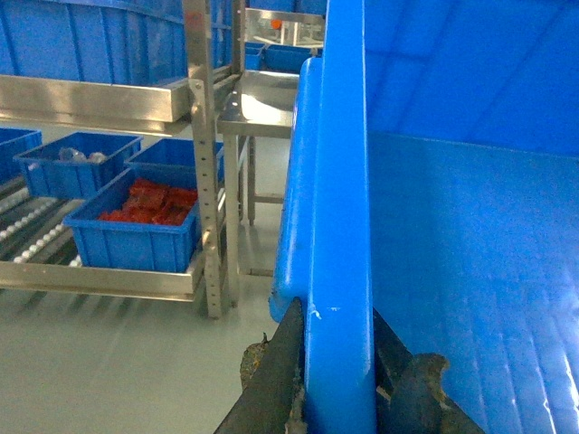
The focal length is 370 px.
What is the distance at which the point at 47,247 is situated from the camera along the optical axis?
1158 millimetres

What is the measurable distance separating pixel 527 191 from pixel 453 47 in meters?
0.139

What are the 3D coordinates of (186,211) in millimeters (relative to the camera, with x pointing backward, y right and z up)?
(-1313, -402, 48)

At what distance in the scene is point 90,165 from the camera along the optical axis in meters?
1.410

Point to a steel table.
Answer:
(262, 117)

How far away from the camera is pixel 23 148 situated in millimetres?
1671

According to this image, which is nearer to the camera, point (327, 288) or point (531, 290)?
point (327, 288)

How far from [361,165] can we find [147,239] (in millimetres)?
1038

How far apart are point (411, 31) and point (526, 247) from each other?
7.16 inches

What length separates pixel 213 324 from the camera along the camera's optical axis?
53.84 inches

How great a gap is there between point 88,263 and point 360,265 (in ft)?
3.861

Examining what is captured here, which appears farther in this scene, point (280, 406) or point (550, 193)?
point (550, 193)

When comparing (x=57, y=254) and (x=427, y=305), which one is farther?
(x=57, y=254)

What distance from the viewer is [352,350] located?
0.076 meters

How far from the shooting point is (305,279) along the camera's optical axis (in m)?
0.090

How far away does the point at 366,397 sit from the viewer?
0.241 feet

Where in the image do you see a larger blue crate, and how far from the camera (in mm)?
(90, 40), 717 mm

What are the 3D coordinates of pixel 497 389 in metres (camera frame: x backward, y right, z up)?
(-0.224, 0.122, -0.102)

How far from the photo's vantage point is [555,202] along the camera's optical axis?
0.305 metres
